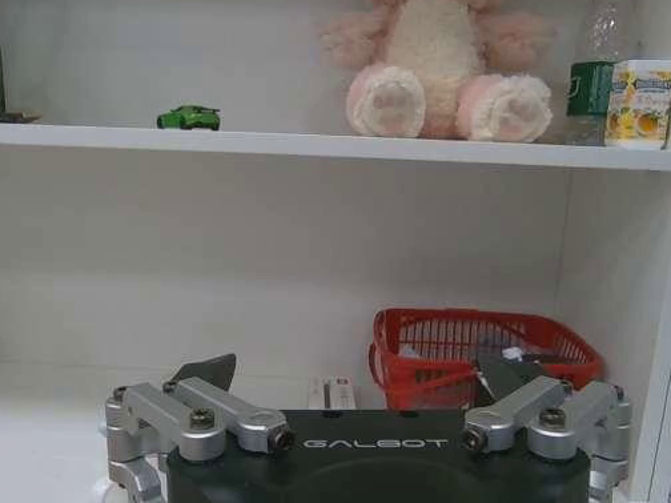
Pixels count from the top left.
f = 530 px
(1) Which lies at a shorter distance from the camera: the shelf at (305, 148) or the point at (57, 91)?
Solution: The shelf at (305, 148)
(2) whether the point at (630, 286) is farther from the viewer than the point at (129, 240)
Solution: No
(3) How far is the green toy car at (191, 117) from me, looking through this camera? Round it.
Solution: 50 cm
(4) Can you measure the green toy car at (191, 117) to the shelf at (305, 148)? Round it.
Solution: 13 cm
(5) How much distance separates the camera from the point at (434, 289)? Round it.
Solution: 74 cm
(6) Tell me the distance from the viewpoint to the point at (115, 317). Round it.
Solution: 76 cm
